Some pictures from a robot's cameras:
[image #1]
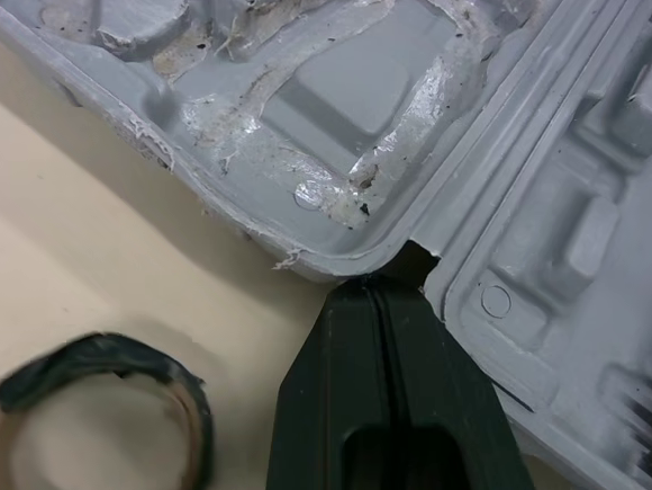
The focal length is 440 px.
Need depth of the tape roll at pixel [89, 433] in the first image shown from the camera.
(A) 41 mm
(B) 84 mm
B
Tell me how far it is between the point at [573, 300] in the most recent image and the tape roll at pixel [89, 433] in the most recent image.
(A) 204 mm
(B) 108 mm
B
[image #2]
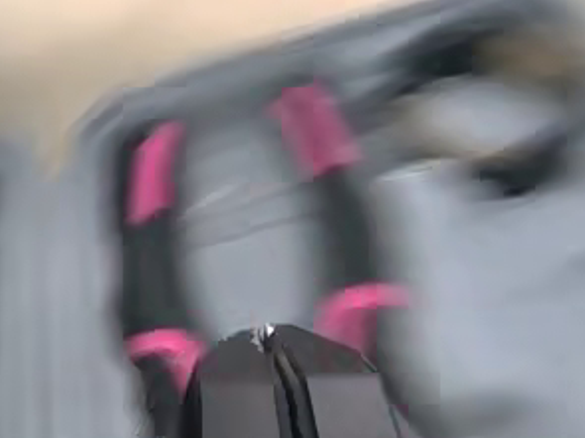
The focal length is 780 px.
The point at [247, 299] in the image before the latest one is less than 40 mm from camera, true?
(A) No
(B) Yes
A
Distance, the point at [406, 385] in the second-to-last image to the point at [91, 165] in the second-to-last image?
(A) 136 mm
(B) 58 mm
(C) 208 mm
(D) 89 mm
D
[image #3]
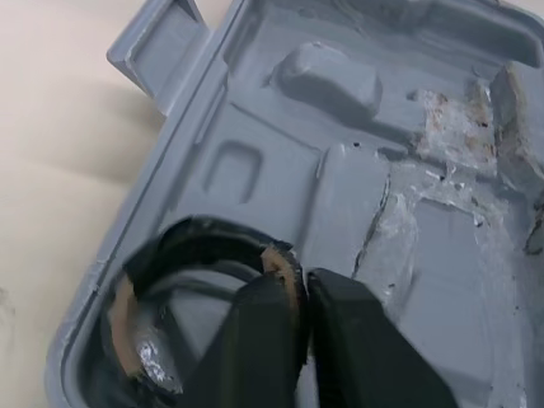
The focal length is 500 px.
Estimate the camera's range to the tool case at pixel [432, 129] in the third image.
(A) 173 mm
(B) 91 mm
A
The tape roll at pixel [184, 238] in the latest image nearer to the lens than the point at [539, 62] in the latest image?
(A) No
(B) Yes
B
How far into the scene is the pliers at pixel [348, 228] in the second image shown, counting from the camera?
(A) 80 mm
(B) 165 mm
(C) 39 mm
B
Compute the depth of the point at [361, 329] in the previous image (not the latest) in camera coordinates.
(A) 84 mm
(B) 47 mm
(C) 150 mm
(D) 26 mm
C
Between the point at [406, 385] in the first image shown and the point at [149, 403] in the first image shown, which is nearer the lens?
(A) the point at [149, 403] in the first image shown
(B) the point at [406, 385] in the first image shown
B
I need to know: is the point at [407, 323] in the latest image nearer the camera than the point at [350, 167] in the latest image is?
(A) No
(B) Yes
B
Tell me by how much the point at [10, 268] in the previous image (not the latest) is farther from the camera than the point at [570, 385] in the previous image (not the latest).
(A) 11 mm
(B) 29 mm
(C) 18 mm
B
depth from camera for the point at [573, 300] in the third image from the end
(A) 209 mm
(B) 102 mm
B
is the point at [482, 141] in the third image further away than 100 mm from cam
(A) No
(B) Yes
B
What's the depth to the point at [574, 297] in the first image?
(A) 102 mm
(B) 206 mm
A
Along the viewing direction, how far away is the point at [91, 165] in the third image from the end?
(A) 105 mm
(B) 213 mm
A
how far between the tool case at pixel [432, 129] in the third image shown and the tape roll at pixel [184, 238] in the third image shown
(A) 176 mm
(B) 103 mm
B
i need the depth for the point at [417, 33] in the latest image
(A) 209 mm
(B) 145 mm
A
